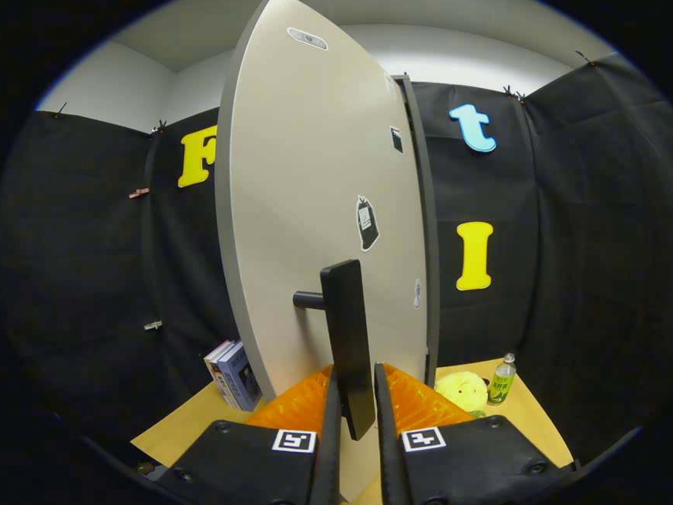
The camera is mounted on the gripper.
- depth reading for the surface at (x=468, y=389) (centimeters): 52
- depth reading for the yellow plush toy at (x=462, y=392) (centimeters): 52
- depth reading for the green-labelled bottle at (x=501, y=380) (centimeters): 49
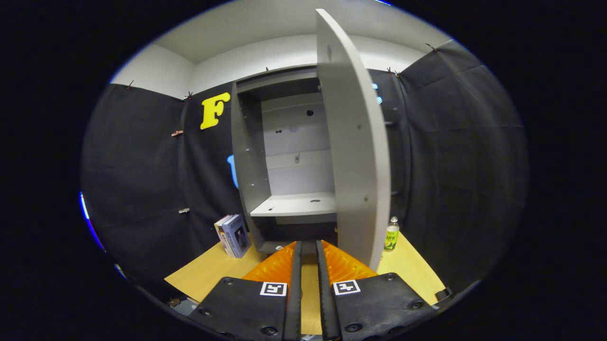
- depth reading for the wooden table at (x=213, y=267) (centimeters): 55
- depth reading for the small bottle at (x=392, y=235) (centimeters): 61
- depth reading for the grey shoe cabinet at (x=249, y=157) (centimeters): 62
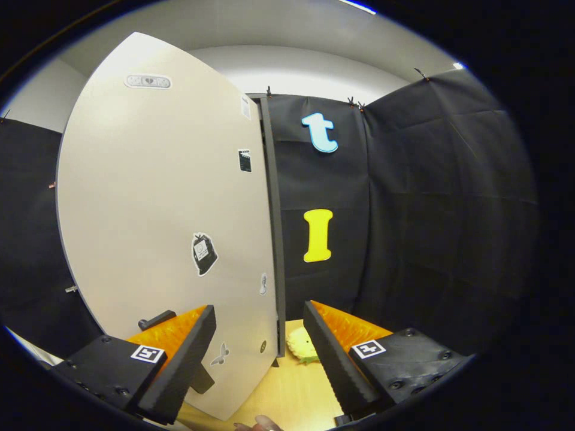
- depth reading for the surface at (x=349, y=256) (centimeters): 106
- depth reading for the surface at (x=362, y=208) (centimeters): 105
- depth reading for the small pale yellow fuzzy shoe at (x=301, y=346) (centimeters): 57
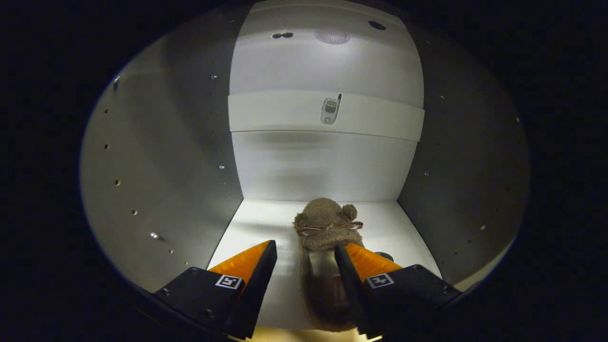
- depth reading for the horizontal rail at (x=275, y=111) (centimeters): 21
- depth reading for the cell phone at (x=331, y=110) (centimeters): 21
- depth reading for the surface at (x=255, y=116) (centimeters): 22
